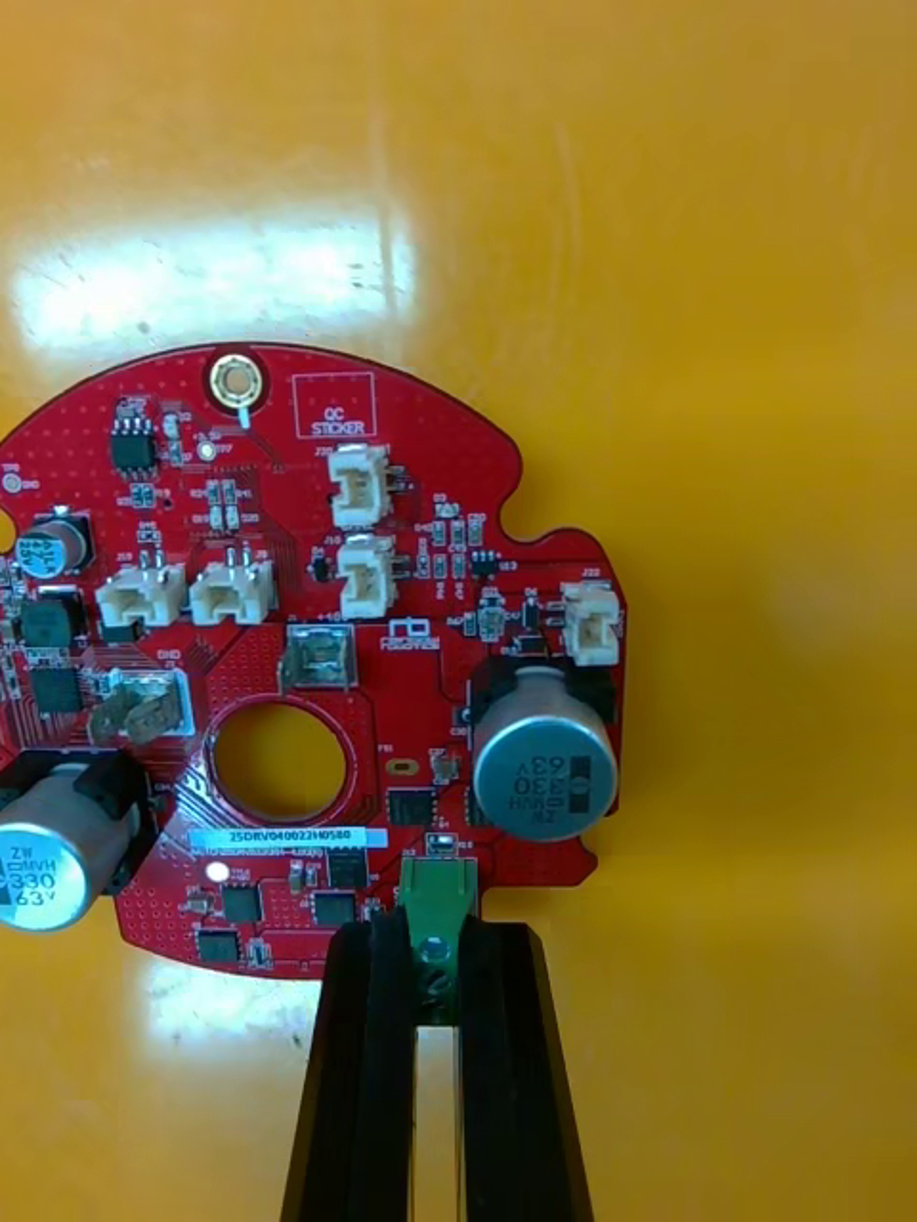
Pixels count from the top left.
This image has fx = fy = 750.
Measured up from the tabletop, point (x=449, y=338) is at 0 cm.
